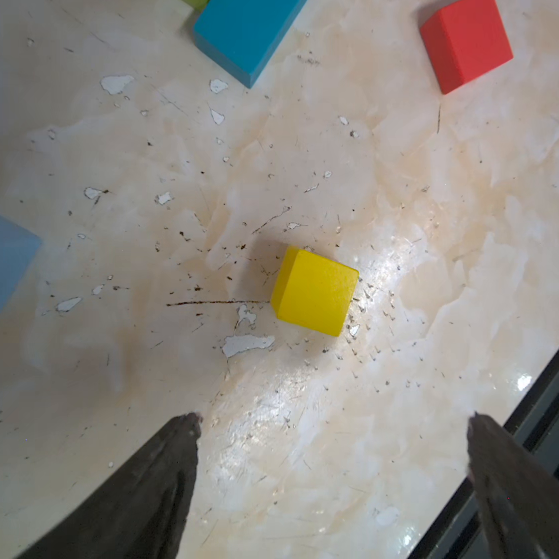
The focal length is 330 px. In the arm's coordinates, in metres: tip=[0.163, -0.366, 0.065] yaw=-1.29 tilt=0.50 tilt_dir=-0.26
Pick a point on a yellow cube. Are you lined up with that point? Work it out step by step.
Yellow cube: at (313, 297)
Where the gripper would land: (292, 364)
Gap right in the picture ≈ 0.003 m
Gap up in the picture ≈ 0.032 m
Picture right, in the arm's axes = (cos(yaw), sin(yaw)) = (cos(-1.29), sin(-1.29)) = (0.277, -0.961)
Picture up, in the arm's axes = (-sin(yaw), cos(yaw)) = (0.961, 0.277)
Move = gap right · picture right + gap up · picture up = 0.003 · (0.277, -0.961) + 0.032 · (0.961, 0.277) = (0.032, 0.006) m
New position = tip + move = (0.163, -0.366) + (0.032, 0.006) = (0.195, -0.360) m
Distance to move = √(0.032² + 0.006²) = 0.033 m
Lined up (within 0.02 m)? 0.033 ≥ 0.02, so no
